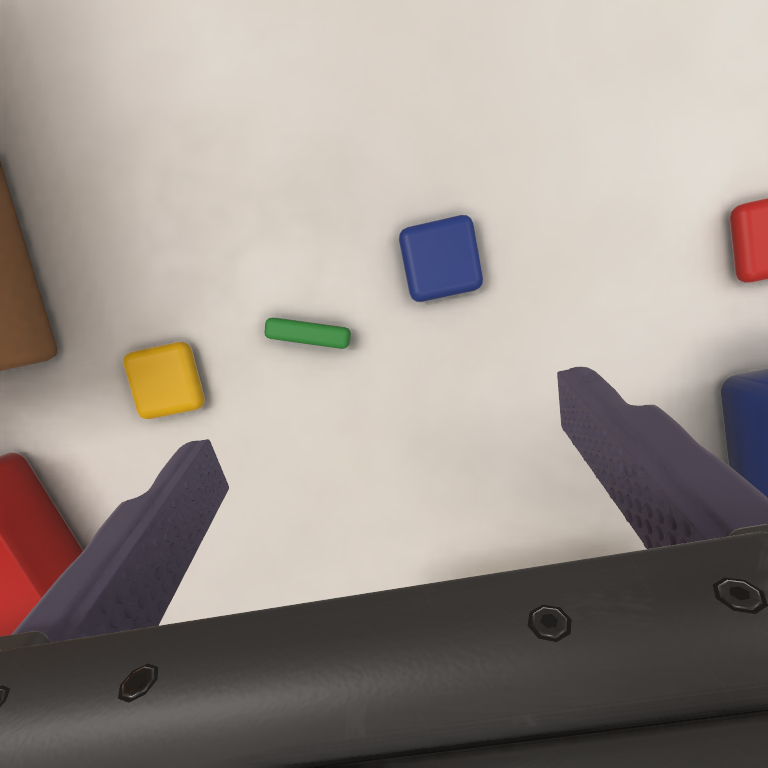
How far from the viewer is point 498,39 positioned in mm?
286

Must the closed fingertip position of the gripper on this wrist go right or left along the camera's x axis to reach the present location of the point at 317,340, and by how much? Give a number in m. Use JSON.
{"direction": "left", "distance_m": 0.043}

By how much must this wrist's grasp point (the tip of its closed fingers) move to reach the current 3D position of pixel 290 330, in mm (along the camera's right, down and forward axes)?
(-60, -50, 154)

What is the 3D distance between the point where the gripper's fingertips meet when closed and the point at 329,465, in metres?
0.190

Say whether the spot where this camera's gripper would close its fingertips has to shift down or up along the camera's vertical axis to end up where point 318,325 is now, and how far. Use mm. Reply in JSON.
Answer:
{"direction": "up", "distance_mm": 53}

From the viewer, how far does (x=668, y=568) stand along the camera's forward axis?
0.057 metres

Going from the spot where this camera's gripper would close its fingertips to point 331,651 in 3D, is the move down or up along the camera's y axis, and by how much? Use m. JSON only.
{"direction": "down", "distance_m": 0.016}

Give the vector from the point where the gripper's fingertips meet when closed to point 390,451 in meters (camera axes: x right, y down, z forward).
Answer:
(0.005, 0.031, 0.177)

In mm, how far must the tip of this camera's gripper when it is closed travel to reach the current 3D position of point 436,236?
179

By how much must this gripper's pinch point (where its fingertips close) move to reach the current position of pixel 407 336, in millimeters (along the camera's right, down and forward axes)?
(16, -47, 165)

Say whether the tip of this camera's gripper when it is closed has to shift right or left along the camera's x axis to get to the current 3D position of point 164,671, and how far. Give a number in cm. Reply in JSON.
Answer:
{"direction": "left", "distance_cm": 2.7}

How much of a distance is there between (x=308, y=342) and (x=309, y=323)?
12mm

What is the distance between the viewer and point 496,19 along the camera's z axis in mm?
285

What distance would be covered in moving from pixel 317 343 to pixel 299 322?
1.8cm

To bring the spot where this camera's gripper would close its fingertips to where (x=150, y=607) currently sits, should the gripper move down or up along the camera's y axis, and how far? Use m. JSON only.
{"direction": "down", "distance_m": 0.036}

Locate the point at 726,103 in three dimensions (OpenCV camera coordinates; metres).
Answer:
(0.206, -0.169, 0.284)

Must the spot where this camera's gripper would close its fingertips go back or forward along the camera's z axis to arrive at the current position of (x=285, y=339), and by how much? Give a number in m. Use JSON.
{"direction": "forward", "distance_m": 0.156}

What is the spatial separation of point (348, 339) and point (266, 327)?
0.177ft

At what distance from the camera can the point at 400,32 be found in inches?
11.39

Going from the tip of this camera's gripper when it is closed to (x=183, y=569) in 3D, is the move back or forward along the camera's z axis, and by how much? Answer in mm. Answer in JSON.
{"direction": "back", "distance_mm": 27}
